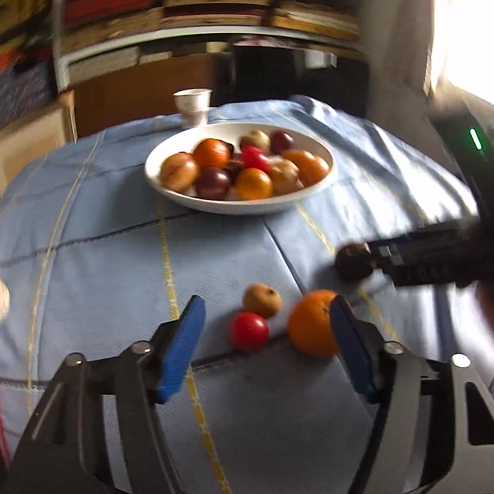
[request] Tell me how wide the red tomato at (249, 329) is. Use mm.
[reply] ~25 mm.
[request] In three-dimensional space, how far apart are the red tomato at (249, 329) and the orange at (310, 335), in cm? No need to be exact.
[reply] ~4 cm.
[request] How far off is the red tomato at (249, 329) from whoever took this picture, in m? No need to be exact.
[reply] ~0.15 m.
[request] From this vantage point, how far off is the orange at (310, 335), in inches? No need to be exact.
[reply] ~6 in.
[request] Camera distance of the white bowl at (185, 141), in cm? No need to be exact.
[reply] ~35 cm.
